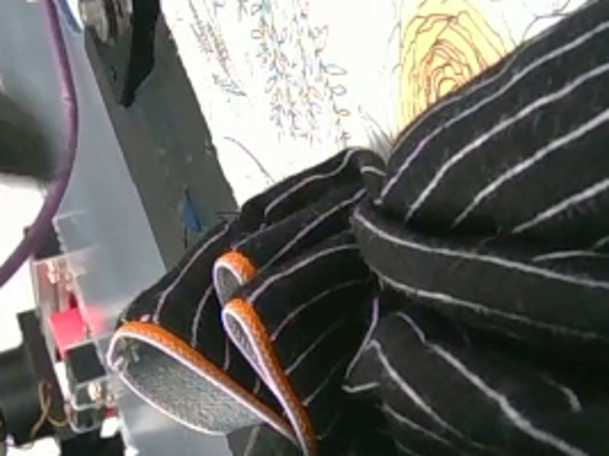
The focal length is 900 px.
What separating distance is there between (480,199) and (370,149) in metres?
0.062

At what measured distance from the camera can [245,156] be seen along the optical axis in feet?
0.747

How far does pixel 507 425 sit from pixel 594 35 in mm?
35

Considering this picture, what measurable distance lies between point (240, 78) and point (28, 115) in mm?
84

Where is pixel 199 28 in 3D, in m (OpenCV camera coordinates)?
(-0.026, -0.050, 0.235)

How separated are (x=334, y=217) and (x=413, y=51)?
0.091ft

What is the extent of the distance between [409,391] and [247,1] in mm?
127

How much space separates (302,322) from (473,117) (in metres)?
0.041

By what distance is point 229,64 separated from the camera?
220mm

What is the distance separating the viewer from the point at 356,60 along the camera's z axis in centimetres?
15.7

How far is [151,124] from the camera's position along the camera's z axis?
1.055ft

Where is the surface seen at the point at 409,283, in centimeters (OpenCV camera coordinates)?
(1.2, 0.6, 10.2)

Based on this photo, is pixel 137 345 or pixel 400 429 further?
pixel 137 345

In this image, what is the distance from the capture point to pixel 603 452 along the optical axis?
0.207ft

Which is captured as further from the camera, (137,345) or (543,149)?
(137,345)

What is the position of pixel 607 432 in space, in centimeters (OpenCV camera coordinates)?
(2.2, 1.5, 6.3)

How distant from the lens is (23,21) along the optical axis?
558 mm

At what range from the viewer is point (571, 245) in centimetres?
8.3

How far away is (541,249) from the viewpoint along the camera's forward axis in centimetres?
8.4

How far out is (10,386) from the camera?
3.228 feet

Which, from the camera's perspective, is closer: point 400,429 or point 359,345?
point 400,429
